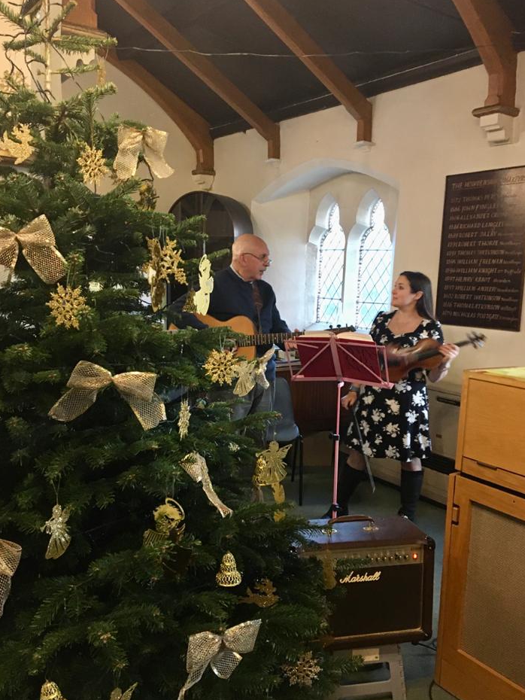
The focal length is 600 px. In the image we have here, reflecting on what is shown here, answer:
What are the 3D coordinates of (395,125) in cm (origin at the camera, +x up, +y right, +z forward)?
(152, 90, 404)

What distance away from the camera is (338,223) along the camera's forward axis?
17.7 ft

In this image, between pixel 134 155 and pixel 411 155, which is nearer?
pixel 134 155

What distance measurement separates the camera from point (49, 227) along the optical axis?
1133mm

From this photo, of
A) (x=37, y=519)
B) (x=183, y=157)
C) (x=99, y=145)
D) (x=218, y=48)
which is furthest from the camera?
(x=183, y=157)

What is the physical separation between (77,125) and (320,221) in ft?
14.4

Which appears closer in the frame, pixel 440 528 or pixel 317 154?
pixel 440 528

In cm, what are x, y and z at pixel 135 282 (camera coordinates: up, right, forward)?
(15, -29, 135)

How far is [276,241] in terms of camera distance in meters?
5.74

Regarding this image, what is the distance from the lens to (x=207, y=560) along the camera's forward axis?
1210 mm

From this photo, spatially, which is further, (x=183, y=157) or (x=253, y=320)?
(x=183, y=157)

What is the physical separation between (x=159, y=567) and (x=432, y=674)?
1554 mm

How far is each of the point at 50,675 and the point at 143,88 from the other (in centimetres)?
559

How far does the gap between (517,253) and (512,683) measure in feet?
7.37

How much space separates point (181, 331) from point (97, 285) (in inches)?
8.2

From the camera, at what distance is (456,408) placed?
3.72m

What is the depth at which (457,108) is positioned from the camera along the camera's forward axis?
3603 mm

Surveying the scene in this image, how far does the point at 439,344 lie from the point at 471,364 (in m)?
0.74

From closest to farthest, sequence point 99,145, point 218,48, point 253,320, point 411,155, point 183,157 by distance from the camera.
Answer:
point 99,145, point 253,320, point 411,155, point 218,48, point 183,157

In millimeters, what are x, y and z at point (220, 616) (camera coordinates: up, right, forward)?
(-513, -82, 1144)

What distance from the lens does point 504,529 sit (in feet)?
5.96

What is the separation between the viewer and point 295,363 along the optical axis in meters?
4.33

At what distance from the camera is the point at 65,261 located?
1.18 m
